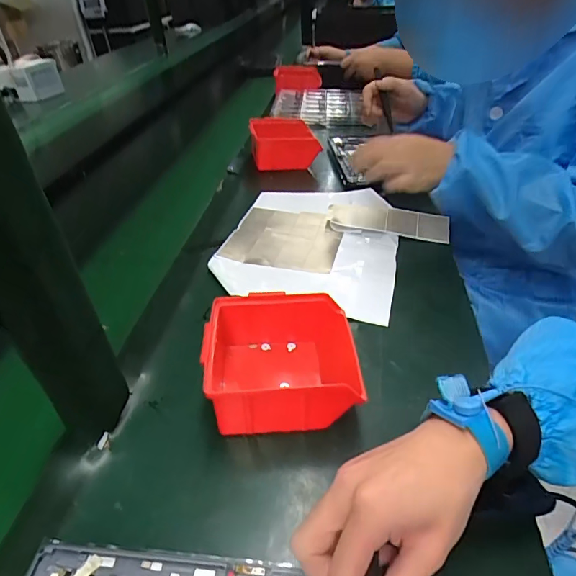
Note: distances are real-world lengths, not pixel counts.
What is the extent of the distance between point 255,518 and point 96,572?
110 mm

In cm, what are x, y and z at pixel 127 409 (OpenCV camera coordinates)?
(-14.9, 11.2, 39.7)

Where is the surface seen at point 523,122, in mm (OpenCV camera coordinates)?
(361, -254, 657)

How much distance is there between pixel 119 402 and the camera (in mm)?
380

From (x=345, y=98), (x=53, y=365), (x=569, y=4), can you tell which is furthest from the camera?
(x=345, y=98)

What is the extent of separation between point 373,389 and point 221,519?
0.581 feet

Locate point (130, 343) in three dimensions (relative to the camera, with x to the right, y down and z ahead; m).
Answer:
(-0.170, 0.059, 0.463)

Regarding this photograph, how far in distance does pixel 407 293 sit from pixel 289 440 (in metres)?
0.263

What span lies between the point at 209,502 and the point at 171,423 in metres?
0.082

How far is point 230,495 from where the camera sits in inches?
13.34

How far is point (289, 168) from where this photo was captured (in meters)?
0.838

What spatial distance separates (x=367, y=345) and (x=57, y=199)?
0.909 meters

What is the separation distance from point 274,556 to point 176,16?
2.514 m

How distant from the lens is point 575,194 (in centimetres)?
55.3

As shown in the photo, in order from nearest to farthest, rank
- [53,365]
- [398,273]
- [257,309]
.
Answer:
[53,365] → [257,309] → [398,273]

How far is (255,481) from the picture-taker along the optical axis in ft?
1.143

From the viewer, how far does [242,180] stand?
2.610 ft

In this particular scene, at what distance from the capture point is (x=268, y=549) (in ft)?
1.013

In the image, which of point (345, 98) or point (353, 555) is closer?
point (353, 555)

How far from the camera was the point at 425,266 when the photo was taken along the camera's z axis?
23.38 inches

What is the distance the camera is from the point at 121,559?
279 millimetres

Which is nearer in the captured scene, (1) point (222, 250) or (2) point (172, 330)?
(2) point (172, 330)
